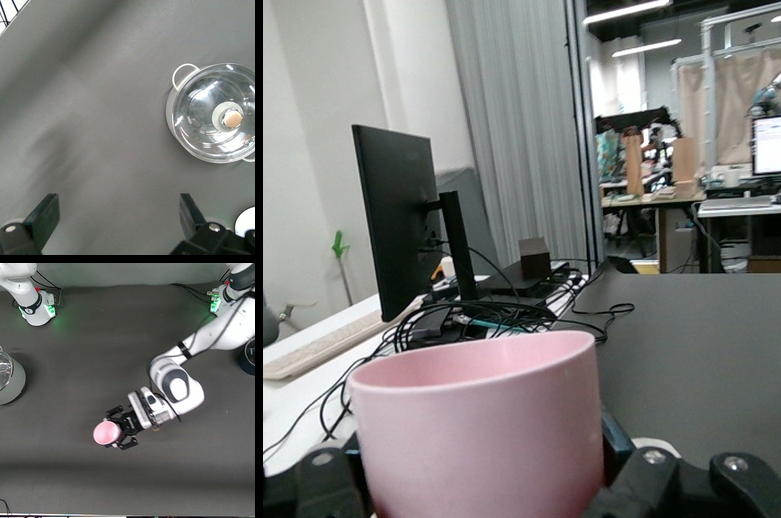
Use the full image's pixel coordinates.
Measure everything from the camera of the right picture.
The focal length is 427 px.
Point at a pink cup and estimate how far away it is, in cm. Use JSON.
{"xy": [476, 428], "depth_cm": 9.4}
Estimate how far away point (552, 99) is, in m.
2.311
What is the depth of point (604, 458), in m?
0.125
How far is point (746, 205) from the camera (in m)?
2.129
